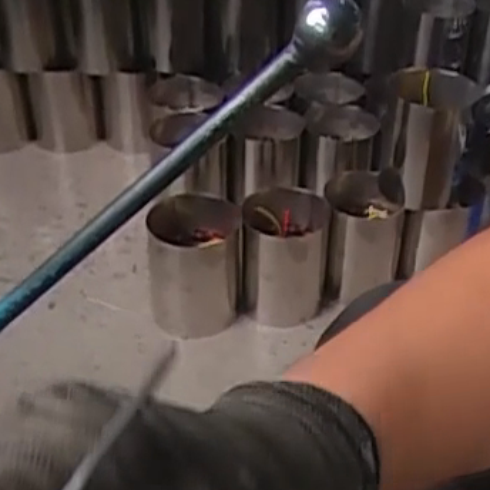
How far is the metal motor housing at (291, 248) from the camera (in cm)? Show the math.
Edges: (285, 187), (285, 327)
True span ≈ 20.0 cm
Span in the image = 327 − 187 = 140 px
Focal length ≈ 820 px
Depth = focal length × true span ÷ span in the image = 820 × 20.0 ÷ 140 = 117.1 cm
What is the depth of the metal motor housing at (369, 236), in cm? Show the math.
Edges: (346, 171), (347, 304)
True span ≈ 19.7 cm
Span in the image = √((347 − 346)² + (304 − 171)²) = 133 px
Depth = focal length × true span ÷ span in the image = 820 × 19.7 ÷ 133 = 121.5 cm
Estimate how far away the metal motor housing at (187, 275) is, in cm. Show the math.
Edges: (191, 193), (191, 338)
True span ≈ 20.3 cm
Span in the image = 338 − 193 = 145 px
Depth = focal length × true span ÷ span in the image = 820 × 20.3 ÷ 145 = 114.8 cm
